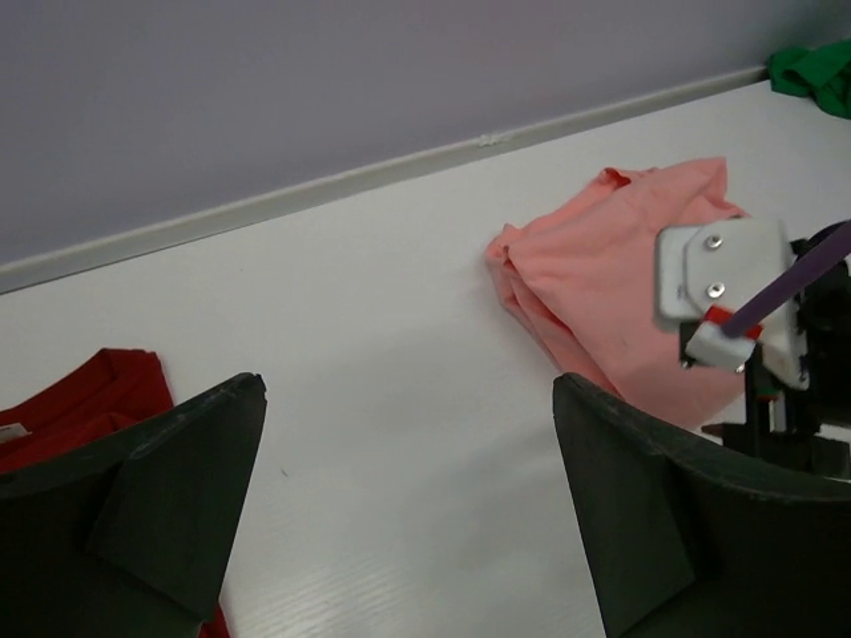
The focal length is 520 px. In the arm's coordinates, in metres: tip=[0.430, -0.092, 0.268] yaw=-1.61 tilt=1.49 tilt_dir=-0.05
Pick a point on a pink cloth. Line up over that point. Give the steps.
Pink cloth: at (572, 273)
Spot straight below the gripper: (406, 556)
Offset right in the image ≈ 0.137 m
Offset up in the image ≈ 0.214 m
Image right, in the arm's axes = (cos(yaw), sin(yaw)) = (cos(-1.61), sin(-1.61)) = (-0.039, -0.999)
Image up, in the arm's axes = (-sin(yaw), cos(yaw)) = (0.999, -0.039)
Move = offset right · image right + offset up · image up = 0.137 · (-0.039, -0.999) + 0.214 · (0.999, -0.039) = (0.208, -0.145) m
Goal = tip + move = (0.430, -0.092) + (0.208, -0.145) = (0.638, -0.237) m
Distance to move = √(0.208² + (-0.145)²) = 0.254 m
Already lined up (within 0.02 m)? 0.254 ≥ 0.02, so no
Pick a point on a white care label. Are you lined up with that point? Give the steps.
White care label: at (16, 431)
Spot straight below the gripper: (406, 556)
Offset right in the image ≈ -0.279 m
Offset up in the image ≈ 0.077 m
Image right, in the arm's axes = (cos(yaw), sin(yaw)) = (cos(-1.61), sin(-1.61)) = (-0.039, -0.999)
Image up, in the arm's axes = (-sin(yaw), cos(yaw)) = (0.999, -0.039)
Move = offset right · image right + offset up · image up = -0.279 · (-0.039, -0.999) + 0.077 · (0.999, -0.039) = (0.088, 0.276) m
Goal = tip + move = (0.430, -0.092) + (0.088, 0.276) = (0.518, 0.184) m
Distance to move = √(0.088² + 0.276²) = 0.290 m
Lined up (within 0.02 m)? 0.290 ≥ 0.02, so no
